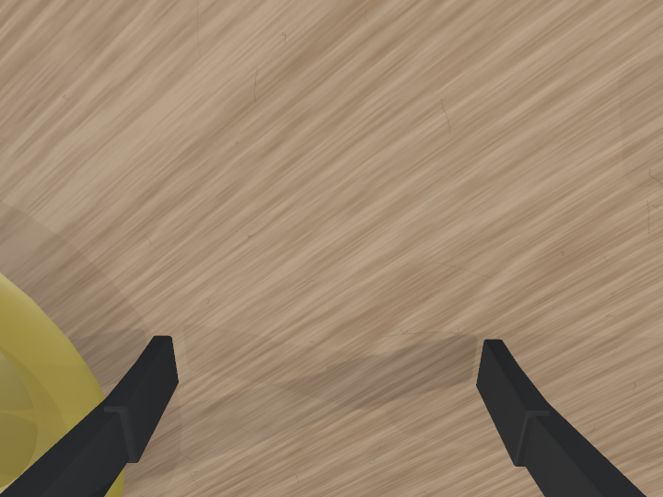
depth from camera for the point at column 618, row 104
Use cm. Format: JSON -> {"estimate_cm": 10.5}
Estimate the distance from the camera to the point at column 93, row 101. Use cm. Format: JSON -> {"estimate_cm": 10.9}
Which is the more distant of the point at column 252, row 407 and the point at column 175, row 121? Format: JSON -> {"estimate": "point at column 252, row 407"}
In terms of distance to the camera, which is greater: the point at column 337, row 412 or the point at column 264, row 172? Format: JSON -> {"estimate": "point at column 337, row 412"}
